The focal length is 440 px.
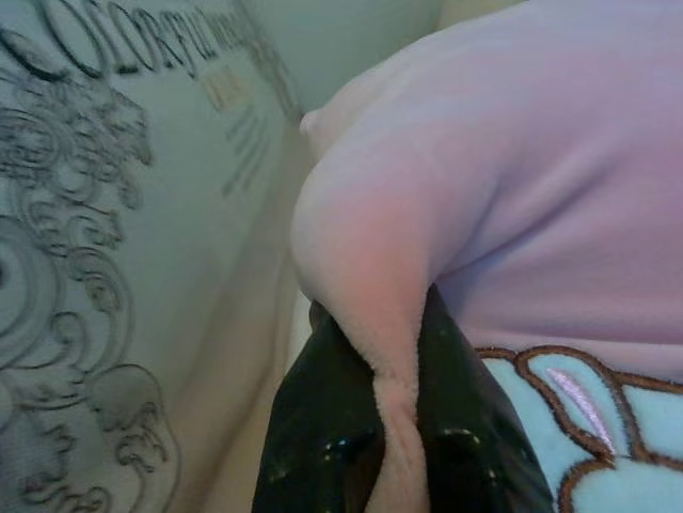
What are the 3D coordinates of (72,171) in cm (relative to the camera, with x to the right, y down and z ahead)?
(-13.3, -4.3, 21.2)

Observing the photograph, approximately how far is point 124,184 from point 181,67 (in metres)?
0.211

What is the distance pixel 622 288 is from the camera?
100mm

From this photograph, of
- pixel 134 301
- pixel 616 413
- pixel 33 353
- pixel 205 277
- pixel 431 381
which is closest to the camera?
pixel 431 381

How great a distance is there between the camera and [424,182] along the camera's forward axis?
0.079 metres

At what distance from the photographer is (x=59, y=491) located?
0.484 ft

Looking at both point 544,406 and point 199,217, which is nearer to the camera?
point 544,406

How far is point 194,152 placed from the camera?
364 mm

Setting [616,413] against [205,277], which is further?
[205,277]

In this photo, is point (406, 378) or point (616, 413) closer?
point (406, 378)

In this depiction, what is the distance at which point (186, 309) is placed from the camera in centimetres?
26.7

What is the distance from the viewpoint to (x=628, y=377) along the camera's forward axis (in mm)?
95

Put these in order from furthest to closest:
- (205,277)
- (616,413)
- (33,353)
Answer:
(205,277) → (33,353) → (616,413)

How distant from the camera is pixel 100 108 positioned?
0.255m

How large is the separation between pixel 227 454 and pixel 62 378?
4.47 inches

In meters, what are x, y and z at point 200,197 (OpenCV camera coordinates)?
(-0.114, -0.048, 0.345)

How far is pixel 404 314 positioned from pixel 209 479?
0.690ft

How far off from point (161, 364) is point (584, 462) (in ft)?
0.656

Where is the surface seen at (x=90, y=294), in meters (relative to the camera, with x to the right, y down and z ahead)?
(-0.113, 0.016, 0.192)

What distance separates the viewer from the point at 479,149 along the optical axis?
92 mm

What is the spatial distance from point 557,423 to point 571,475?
1.1 cm

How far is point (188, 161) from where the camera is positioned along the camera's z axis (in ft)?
1.134

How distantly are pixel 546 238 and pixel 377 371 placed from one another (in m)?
0.061
